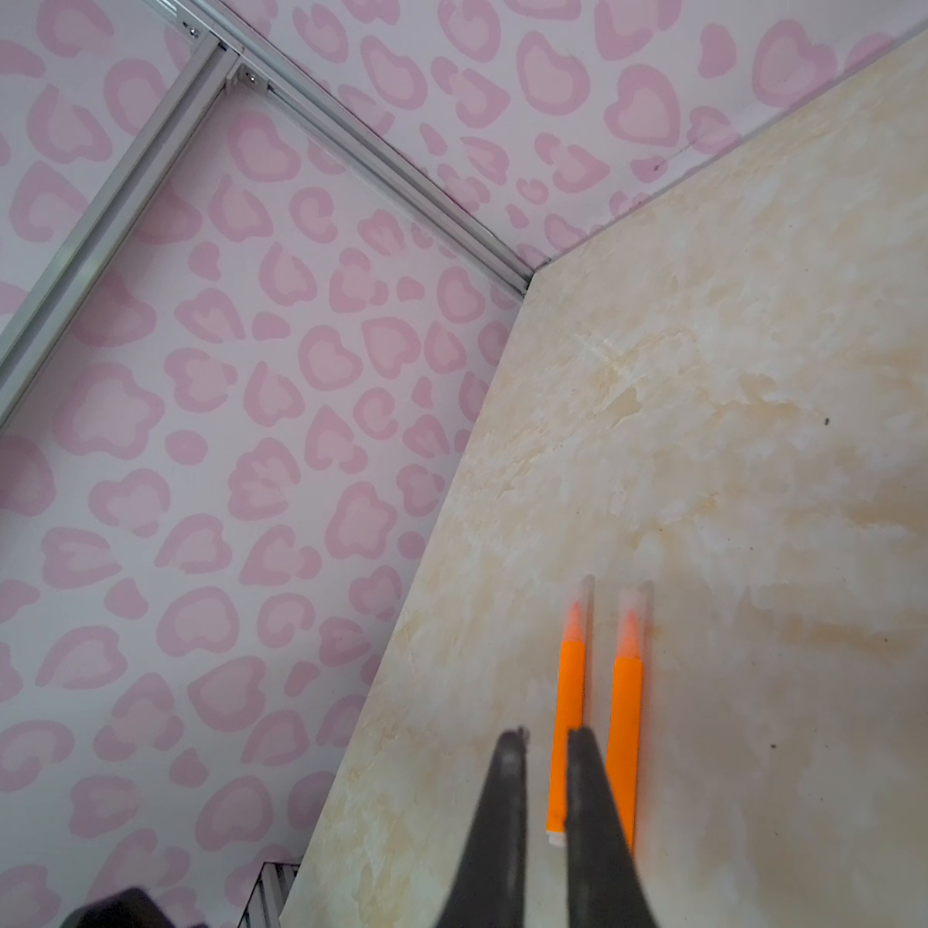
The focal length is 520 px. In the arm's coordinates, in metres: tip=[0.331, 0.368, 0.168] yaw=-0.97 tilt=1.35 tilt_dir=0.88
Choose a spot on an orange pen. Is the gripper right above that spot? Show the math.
Orange pen: pixel (578, 616)
Spot straight below the gripper: (915, 857)
Gap right in the picture: about -0.139 m
Gap up in the picture: about 0.134 m
Picture right, in the arm's axes = (cos(yaw), sin(yaw)) = (cos(-0.97), sin(-0.97)) = (0.565, -0.825)
Picture up, in the arm's axes = (-sin(yaw), cos(yaw)) = (0.825, 0.565)
Move = gap right * picture right + gap up * picture up = -0.139 * (0.565, -0.825) + 0.134 * (0.825, 0.565) = (0.032, 0.190) m
New position = tip + move = (0.331, 0.368) + (0.032, 0.190) = (0.363, 0.558) m
Length of the move = sqrt(0.032^2 + 0.190^2) = 0.193 m
Lined up (within 0.02 m)? 0.193 >= 0.02, so no
